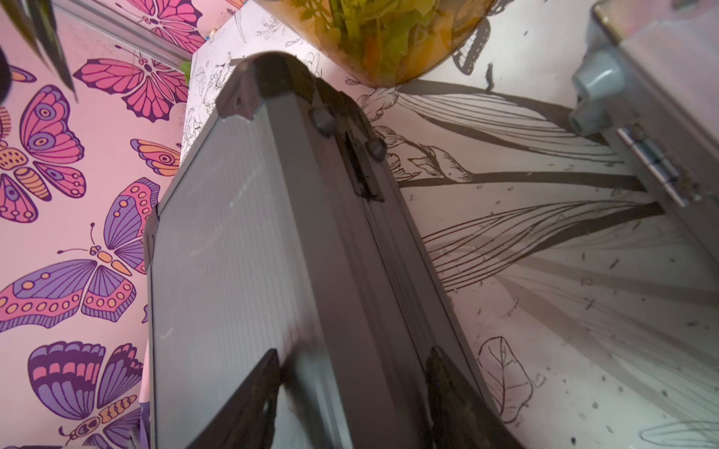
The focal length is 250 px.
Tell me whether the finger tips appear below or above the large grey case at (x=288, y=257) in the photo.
Below.

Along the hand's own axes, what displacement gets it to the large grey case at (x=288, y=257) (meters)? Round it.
Left: 0.03m / up: 0.03m / forward: 0.02m.

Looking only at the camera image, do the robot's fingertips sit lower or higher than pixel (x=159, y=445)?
Higher.

